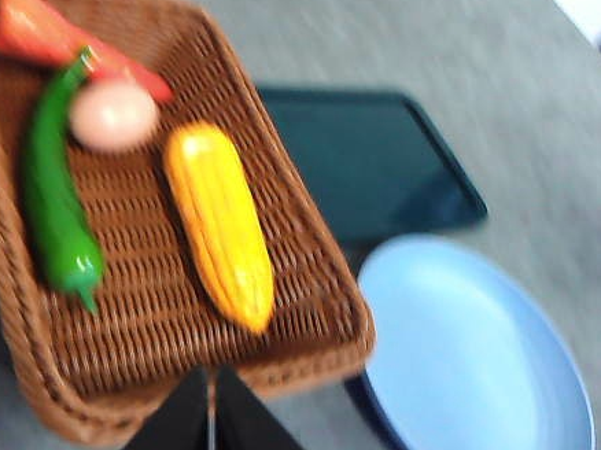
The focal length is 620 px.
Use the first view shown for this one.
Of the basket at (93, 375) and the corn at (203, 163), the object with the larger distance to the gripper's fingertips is the corn.
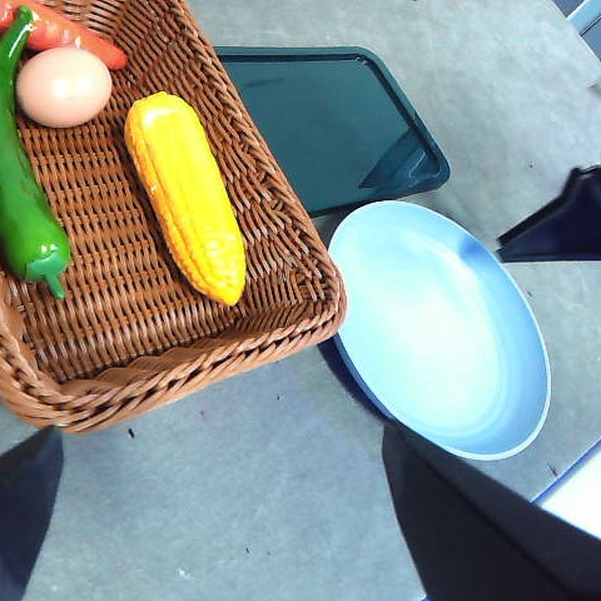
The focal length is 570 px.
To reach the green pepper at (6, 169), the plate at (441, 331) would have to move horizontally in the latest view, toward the left.
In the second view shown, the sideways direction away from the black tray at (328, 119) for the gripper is left.
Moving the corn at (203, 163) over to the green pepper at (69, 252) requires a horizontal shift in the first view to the left.
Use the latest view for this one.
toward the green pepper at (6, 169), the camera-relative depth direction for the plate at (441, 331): closer
